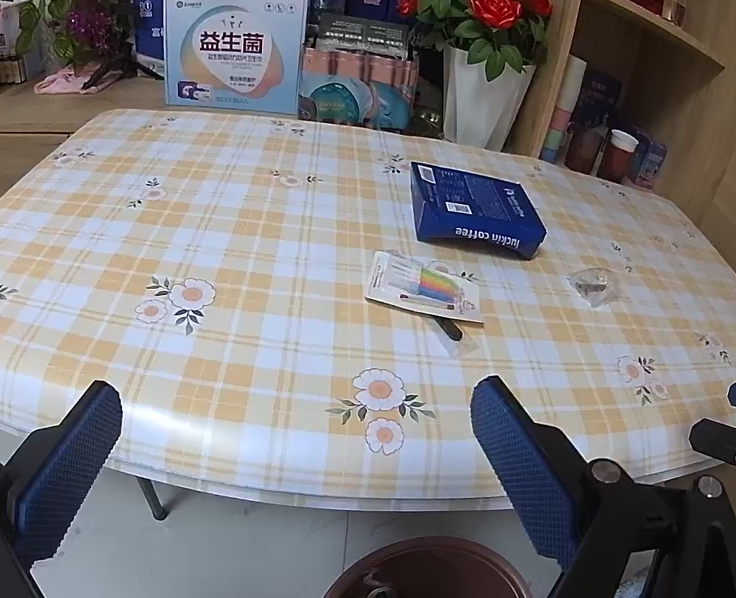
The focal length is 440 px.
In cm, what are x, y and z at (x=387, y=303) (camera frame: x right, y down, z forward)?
(1.7, 0.4, 37.2)

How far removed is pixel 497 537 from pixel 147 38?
4.296ft

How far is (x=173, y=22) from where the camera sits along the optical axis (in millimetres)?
623

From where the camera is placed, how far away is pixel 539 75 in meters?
0.684

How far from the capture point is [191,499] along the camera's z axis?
0.655 metres

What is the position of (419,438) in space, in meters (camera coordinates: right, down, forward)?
(0.038, 0.096, 0.290)

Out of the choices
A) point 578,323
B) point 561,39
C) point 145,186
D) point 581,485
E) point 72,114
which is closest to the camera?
point 581,485

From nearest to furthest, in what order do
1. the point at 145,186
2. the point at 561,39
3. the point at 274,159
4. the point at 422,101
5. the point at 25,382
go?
the point at 25,382 → the point at 145,186 → the point at 274,159 → the point at 561,39 → the point at 422,101

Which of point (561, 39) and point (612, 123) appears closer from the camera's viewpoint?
point (561, 39)

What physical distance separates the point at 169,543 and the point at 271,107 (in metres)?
0.809

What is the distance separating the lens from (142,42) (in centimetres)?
79.4

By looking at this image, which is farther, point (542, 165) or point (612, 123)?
point (612, 123)

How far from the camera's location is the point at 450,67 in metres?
0.697

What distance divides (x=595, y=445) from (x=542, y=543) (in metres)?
0.288

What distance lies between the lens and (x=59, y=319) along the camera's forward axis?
287mm

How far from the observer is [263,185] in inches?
19.44

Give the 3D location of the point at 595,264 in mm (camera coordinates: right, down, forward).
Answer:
(298, -37, 510)

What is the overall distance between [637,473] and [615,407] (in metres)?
0.066

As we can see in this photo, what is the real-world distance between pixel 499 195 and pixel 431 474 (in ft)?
1.130

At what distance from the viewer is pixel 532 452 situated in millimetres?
85

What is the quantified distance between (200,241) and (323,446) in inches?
9.35

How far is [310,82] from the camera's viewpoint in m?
0.665

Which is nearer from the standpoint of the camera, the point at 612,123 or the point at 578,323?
the point at 578,323
